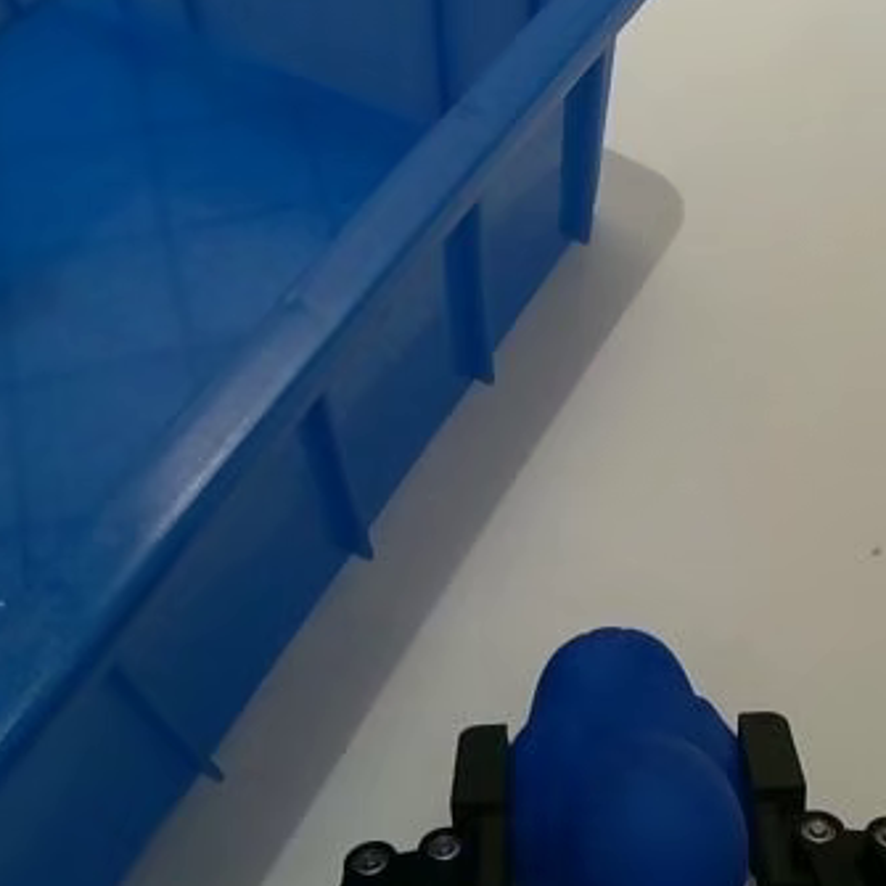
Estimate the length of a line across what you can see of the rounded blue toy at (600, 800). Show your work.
Real size: about 3.4 cm
Edge pixels: (514, 800), (741, 800)
Size in the image = 741 - 514 = 227 px
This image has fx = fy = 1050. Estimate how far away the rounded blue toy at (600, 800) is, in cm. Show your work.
Distance = focal length * real size / size in the image = 1050 * 3.4 / 227 = 15.7 cm
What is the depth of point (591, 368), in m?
0.23
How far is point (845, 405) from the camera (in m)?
0.23
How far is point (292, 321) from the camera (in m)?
0.14
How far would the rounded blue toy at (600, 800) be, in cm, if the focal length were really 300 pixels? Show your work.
Distance = focal length * real size / size in the image = 300 * 3.4 / 227 = 4.5 cm
